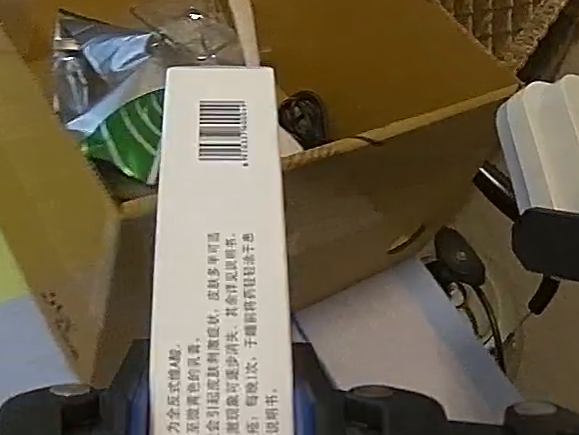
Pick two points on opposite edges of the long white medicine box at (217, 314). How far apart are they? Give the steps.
Physical size ≈ 2.5 cm
Edge pixels: (152, 314), (290, 314)
Size in pixels = 290 - 152 = 138 px
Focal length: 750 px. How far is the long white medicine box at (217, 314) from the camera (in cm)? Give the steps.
Distance = focal length * physical size / size in pixels = 750 * 2.5 / 138 = 13.6 cm
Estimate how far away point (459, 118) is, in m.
0.306
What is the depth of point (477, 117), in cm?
31.6
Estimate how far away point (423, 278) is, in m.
0.411
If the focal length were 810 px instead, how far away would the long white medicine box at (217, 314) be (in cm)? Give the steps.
Distance = focal length * physical size / size in pixels = 810 * 2.5 / 138 = 14.7 cm
